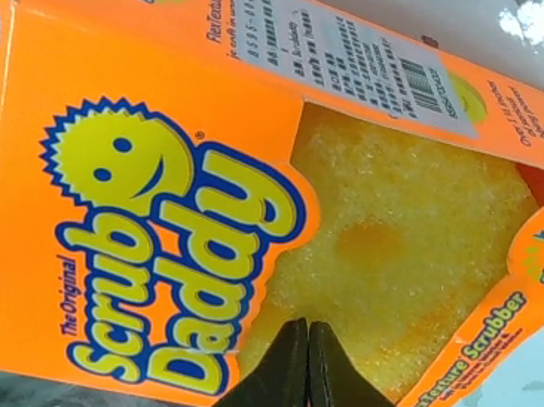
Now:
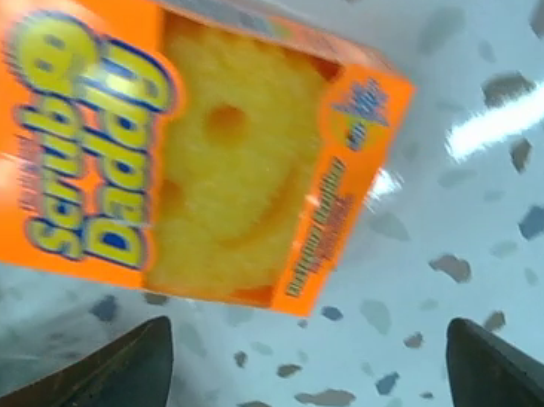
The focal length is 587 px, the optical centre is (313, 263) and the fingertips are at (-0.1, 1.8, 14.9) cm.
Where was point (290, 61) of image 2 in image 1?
[488, 170]
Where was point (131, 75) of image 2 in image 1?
[239, 192]
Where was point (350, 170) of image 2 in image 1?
[531, 305]
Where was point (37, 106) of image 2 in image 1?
[92, 224]
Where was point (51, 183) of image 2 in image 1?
[104, 309]
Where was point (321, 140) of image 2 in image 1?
[504, 269]
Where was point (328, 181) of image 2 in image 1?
[498, 315]
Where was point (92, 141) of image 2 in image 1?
[170, 268]
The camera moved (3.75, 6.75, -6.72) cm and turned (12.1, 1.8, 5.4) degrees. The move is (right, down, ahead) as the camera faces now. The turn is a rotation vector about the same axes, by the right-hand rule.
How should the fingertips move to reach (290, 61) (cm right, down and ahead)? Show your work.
In image 1: (488, 170)
Lens distortion: small
Corrected for the turn = (488, 170) rotated by (-12.1, -1.8, -5.4) degrees = (462, 280)
Shift in y = 280 − 61 = 219 px
Pixels from centre = 280 − 263 = 17 px
Depth = (focal length × move down − pixels from centre × move ahead) ÷ shift = (587 × 6.75 − 17 × (-6.72)) ÷ 219 = (3962.25 − (-114.24)) ÷ 219 = 4076.49 ÷ 219 = 18.6 cm
Right of the camera = (x − centre x) × depth ÷ focal length = (290 − 313) × 18.6 ÷ 587 = -0.7 cm
Down from the camera = (y − centre y) × depth ÷ focal length = (61 − 263) × 18.6 ÷ 587 = -6.4 cm
Offset = (right, down, depth) − fingertips = (-0.7, -6.4, 18.6) − (-0.1, 1.8, 14.9) = (-0.6, -8.2, 3.7) cm
Between the fingers? no
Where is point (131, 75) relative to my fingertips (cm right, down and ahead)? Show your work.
In image 1: (239, 192)
Lens distortion: small
Corrected for the turn = (239, 192) rotated by (-12.1, -1.8, -5.4) degrees = (220, 324)
Shift in y = 324 − 75 = 249 px
Pixels from centre = 324 − 263 = 61 px
Depth = (focal length × move down − pixels from centre × move ahead) ÷ shift = (587 × 6.75 − 61 × (-6.72)) ÷ 249 = (3962.25 − (-409.92)) ÷ 249 = 4372.17 ÷ 249 = 17.6 cm
Right of the camera = (x − centre x) × depth ÷ focal length = (131 − 313) × 17.6 ÷ 587 = -5.5 cm
Down from the camera = (y − centre y) × depth ÷ focal length = (75 − 263) × 17.6 ÷ 587 = -5.6 cm
Offset = (right, down, depth) − fingertips = (-5.5, -5.6, 17.6) − (-0.1, 1.8, 14.9) = (-5.4, -7.4, 2.7) cm
Between the fingers? no
